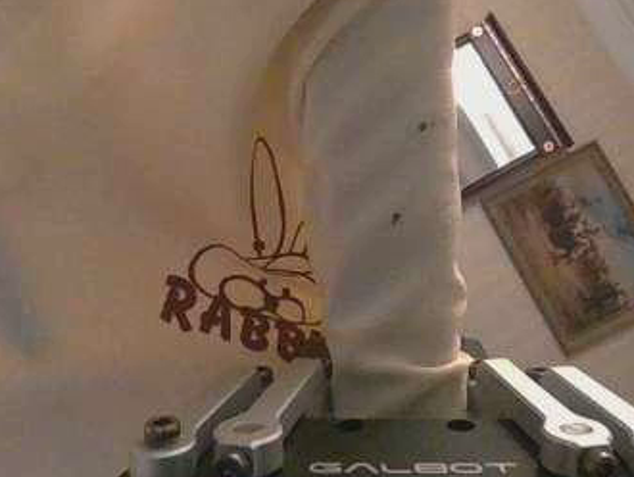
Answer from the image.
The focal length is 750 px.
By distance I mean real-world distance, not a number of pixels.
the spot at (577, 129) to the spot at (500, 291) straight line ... 86 cm
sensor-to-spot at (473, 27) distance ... 363 cm
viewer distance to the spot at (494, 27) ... 357 cm
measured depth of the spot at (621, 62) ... 354 cm
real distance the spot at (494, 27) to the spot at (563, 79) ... 42 cm
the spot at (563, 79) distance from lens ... 357 cm
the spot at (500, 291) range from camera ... 355 cm
